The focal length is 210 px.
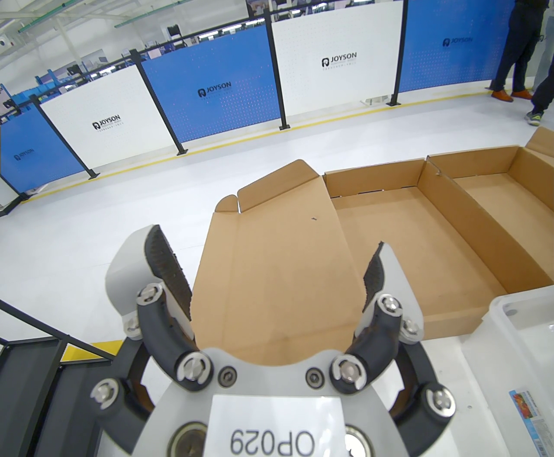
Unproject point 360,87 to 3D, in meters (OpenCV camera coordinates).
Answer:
(1.163, -1.832, 2.530)

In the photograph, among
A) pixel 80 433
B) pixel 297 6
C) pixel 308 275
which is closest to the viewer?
pixel 308 275

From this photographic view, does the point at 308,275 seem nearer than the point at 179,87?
Yes

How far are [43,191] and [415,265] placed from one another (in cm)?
477.9

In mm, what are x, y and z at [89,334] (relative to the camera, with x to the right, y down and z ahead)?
(-1098, 628, 1193)

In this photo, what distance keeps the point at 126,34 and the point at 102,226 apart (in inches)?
142.95

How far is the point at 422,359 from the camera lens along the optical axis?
7.0 cm

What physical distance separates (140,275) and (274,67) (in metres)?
3.04

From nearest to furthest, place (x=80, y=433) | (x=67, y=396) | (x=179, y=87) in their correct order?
1. (x=80, y=433)
2. (x=67, y=396)
3. (x=179, y=87)

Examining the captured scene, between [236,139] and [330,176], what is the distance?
2.70 metres

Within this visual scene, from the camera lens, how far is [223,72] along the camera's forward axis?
244.4cm

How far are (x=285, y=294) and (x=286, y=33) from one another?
9.657ft

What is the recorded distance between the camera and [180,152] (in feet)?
9.83

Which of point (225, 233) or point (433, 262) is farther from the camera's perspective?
point (225, 233)

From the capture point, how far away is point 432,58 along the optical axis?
7.492 feet

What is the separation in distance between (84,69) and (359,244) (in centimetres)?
556.6

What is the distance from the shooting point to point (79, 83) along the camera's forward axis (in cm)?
249.8

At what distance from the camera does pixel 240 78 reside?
248.0 centimetres

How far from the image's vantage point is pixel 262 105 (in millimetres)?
2698

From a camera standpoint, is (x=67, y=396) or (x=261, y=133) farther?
(x=261, y=133)

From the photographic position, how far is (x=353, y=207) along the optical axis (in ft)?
1.46

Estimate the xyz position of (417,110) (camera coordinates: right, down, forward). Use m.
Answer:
(1.718, -1.412, 2.285)

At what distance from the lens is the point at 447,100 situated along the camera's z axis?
2.33 m
